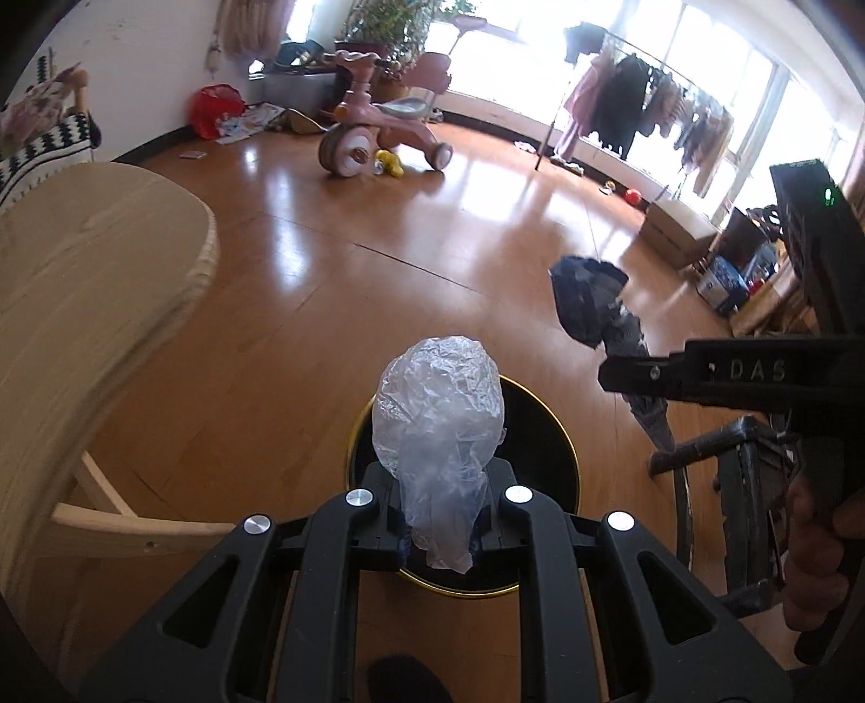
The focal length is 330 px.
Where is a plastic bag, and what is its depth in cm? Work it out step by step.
Position in the image: (438, 417)
Endpoints: (372, 435), (488, 461)
Size in pixels = √((488 − 372)² + (461 − 435)²) = 119 px
Physical size ≈ 3.2 cm
Distance = focal length × physical size ÷ size in pixels = 330 × 3.2 ÷ 119 = 8.9 cm
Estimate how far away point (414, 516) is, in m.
0.079
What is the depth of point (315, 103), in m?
1.648
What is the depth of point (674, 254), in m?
1.604
